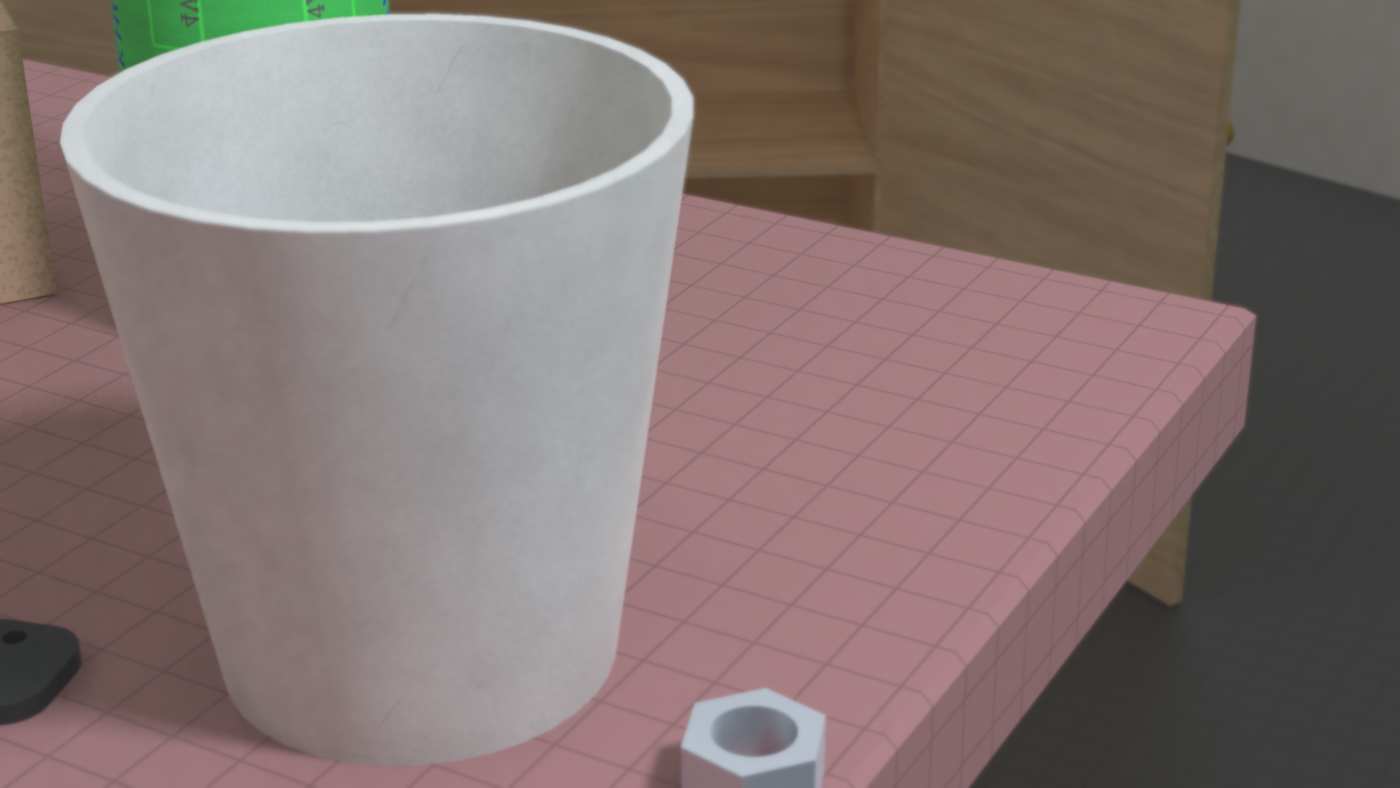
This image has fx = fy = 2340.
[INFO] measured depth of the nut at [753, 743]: 34.5cm
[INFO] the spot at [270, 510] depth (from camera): 32.2cm
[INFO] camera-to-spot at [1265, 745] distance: 184.3cm
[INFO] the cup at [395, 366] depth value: 30.6cm
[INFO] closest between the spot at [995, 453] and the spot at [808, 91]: The spot at [995, 453]
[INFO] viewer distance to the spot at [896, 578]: 39.3cm
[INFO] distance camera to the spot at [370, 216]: 37.9cm
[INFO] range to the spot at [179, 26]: 43.5cm
